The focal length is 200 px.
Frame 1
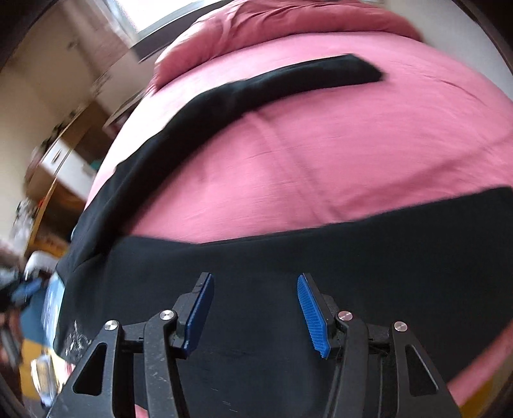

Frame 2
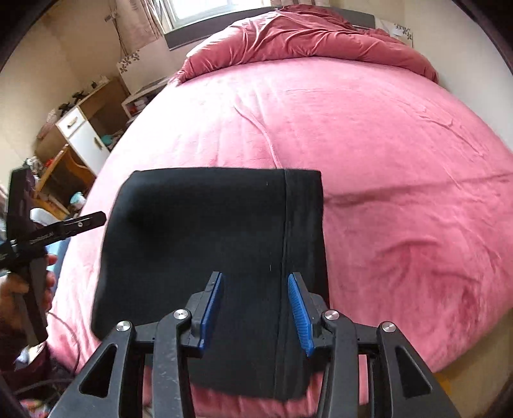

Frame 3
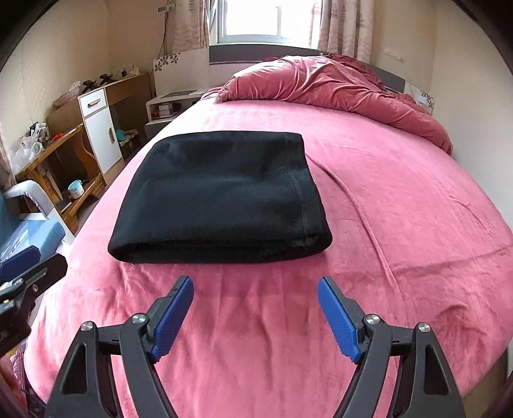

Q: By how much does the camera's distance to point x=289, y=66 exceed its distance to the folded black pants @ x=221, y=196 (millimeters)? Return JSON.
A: {"value_mm": 582}
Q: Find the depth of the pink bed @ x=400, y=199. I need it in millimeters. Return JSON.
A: {"value_mm": 348}
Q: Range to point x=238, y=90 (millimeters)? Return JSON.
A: {"value_mm": 847}
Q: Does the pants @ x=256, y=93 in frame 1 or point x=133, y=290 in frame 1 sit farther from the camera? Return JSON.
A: {"value": "pants @ x=256, y=93 in frame 1"}
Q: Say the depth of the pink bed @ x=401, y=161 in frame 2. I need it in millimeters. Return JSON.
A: {"value_mm": 258}
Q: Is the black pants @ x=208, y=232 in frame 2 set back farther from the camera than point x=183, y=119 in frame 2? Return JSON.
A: {"value": false}
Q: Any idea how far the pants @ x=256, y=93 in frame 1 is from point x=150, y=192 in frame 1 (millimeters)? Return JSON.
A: {"value_mm": 222}
